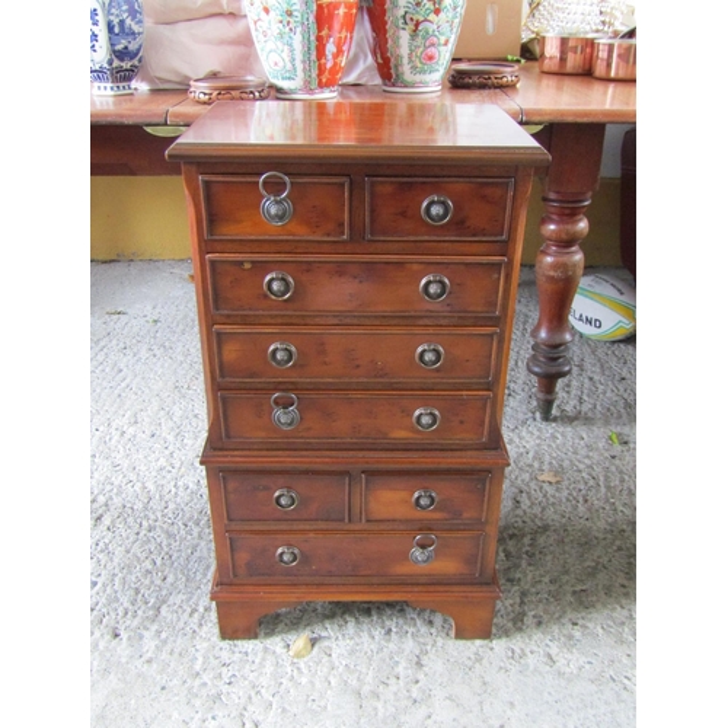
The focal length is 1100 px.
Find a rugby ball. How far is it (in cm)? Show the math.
Pixel: (603, 307)
Edges: (580, 283), (629, 335)
Size in the image = sqrt((629 - 580)^2 + (335 - 283)^2) = 71 px
Physical size: about 17.1 cm
Depth = focal length * physical size / size in the image = 1100 * 17.1 / 71 = 264.9 cm
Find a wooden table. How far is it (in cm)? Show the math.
Pixel: (523, 105)
Edges: (91, 109), (588, 197)
Size in the image = sqrt((588 - 91)^2 + (197 - 109)^2) = 505 px
Physical size: about 86.2 cm
Depth = focal length * physical size / size in the image = 1100 * 86.2 / 505 = 187.8 cm
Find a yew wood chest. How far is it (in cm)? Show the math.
Pixel: (355, 348)
Edges: (355, 104), (355, 597)
Size in the image = 597 - 104 = 493 px
Physical size: about 71.1 cm
Depth = focal length * physical size / size in the image = 1100 * 71.1 / 493 = 158.6 cm
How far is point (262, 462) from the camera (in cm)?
164.7
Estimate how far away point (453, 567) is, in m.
1.729
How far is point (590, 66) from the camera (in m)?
2.041
